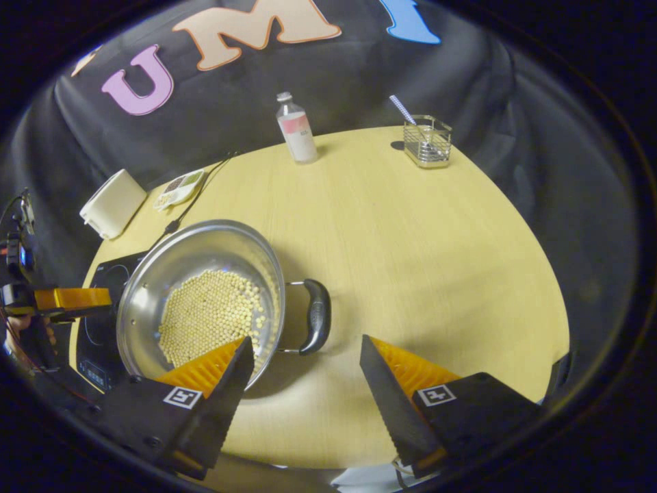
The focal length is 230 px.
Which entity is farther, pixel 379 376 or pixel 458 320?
pixel 458 320

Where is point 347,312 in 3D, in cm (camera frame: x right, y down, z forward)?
(2.4, 8.9, 25.1)

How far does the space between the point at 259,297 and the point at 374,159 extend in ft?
1.290

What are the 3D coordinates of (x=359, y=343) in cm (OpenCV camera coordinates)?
(3.7, 12.3, 22.4)

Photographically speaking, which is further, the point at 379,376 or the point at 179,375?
the point at 379,376

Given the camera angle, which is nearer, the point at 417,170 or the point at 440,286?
the point at 440,286

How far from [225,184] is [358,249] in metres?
0.406

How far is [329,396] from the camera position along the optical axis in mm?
188

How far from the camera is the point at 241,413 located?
0.178 meters

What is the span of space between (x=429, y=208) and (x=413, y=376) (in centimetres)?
30.8

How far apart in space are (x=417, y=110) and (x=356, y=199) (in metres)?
0.468

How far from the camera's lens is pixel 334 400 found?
185 mm

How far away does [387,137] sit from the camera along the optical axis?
517 millimetres

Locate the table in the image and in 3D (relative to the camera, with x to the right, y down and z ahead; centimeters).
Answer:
(415, 261), at (11.7, 2.2, 27.8)

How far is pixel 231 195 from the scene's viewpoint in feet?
1.506

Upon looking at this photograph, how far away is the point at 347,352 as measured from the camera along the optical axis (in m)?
0.219

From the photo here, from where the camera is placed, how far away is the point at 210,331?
25.0cm

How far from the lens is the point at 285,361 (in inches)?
8.72
